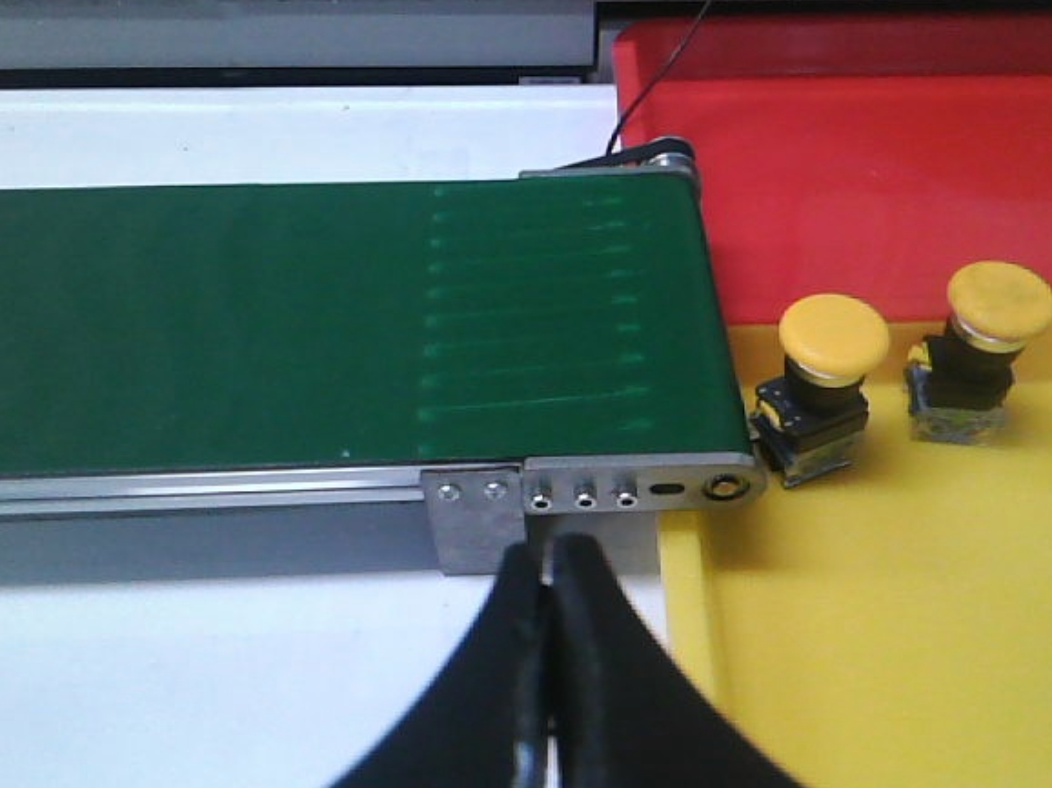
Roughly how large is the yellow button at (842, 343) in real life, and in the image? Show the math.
Actual size ≈ 3.6 cm
Edge pixels: (799, 300), (868, 370)
Size in pixels = √((868 - 799)² + (370 - 300)²) = 98 px
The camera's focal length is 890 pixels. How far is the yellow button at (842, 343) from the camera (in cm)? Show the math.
Distance = focal length · actual size / size in pixels = 890 · 3.6 / 98 = 32.7 cm
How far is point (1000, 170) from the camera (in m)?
0.496
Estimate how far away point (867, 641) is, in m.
0.321
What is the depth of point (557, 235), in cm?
36.4
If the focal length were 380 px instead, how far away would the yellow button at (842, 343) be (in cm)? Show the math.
Distance = focal length · actual size / size in pixels = 380 · 3.6 / 98 = 14.0 cm
